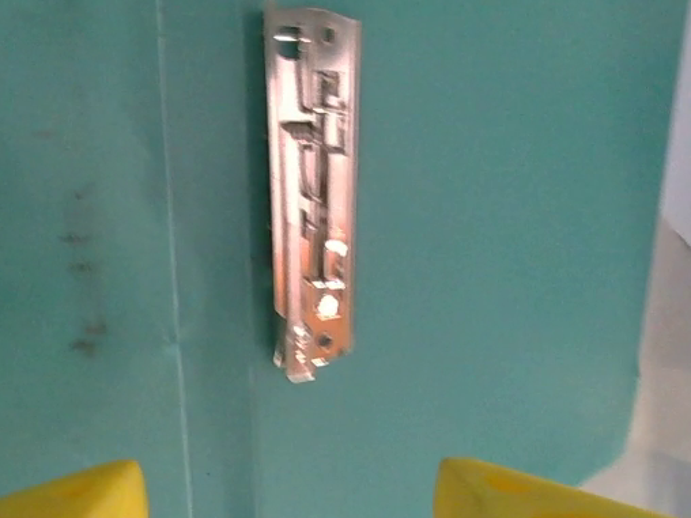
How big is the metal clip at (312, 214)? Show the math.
Actual size: about 10.4 cm
Endpoints: (312, 8), (312, 378)
Apparent size = 378 - 8 = 370 px
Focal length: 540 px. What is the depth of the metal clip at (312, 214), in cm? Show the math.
Distance = focal length * actual size / apparent size = 540 * 10.4 / 370 = 15.2 cm
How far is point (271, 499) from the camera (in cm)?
17.0
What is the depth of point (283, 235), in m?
0.146
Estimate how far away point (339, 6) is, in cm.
15.0
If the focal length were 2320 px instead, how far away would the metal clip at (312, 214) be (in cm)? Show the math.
Distance = focal length * actual size / apparent size = 2320 * 10.4 / 370 = 65.2 cm
